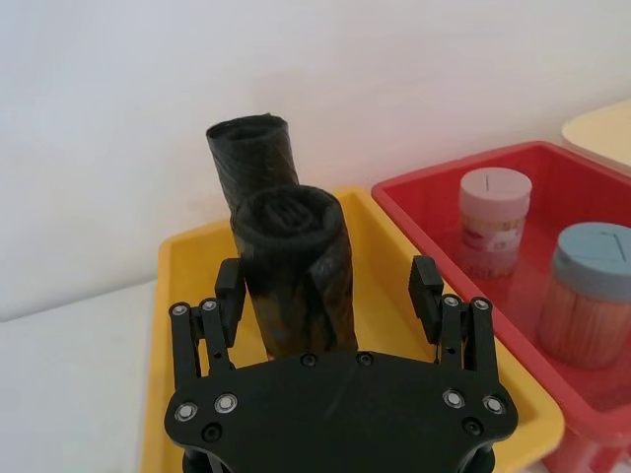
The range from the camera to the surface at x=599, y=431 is 0.158 metres.
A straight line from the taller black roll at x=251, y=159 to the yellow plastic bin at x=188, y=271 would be 0.171 metres long.
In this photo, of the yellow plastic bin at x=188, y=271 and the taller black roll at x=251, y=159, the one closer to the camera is the taller black roll.
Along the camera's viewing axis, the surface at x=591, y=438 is 0.161 metres out.
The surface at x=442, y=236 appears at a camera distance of 0.391 metres.
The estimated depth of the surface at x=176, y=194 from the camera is 0.378 metres.
